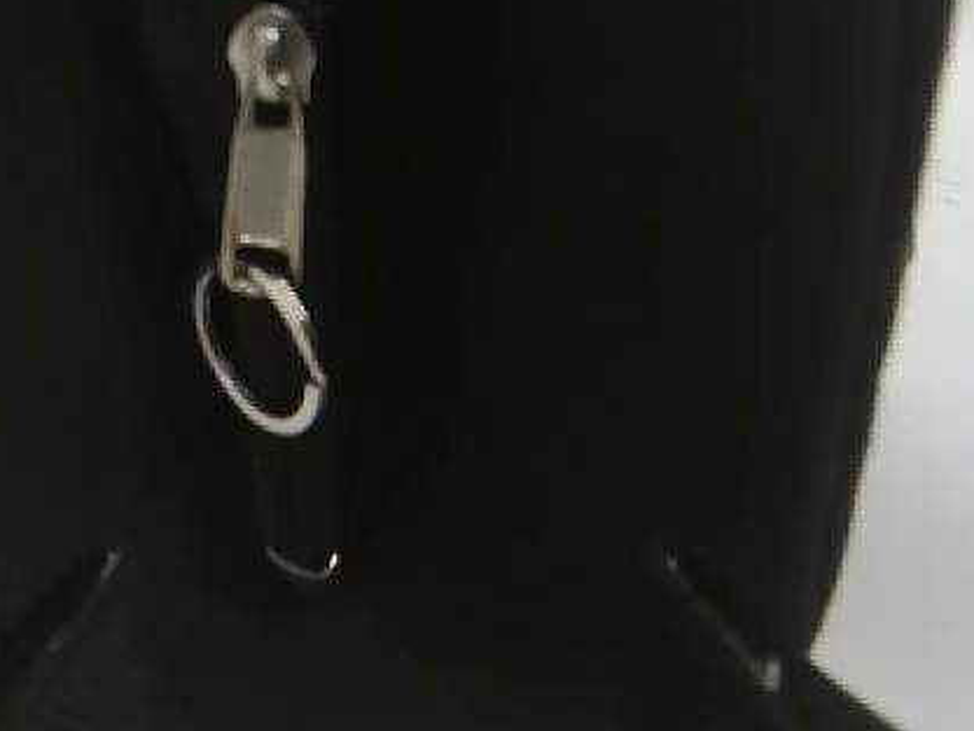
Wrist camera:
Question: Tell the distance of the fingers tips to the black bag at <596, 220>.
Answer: 2.0 inches

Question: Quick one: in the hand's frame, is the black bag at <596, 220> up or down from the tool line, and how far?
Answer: up: 1.5 inches

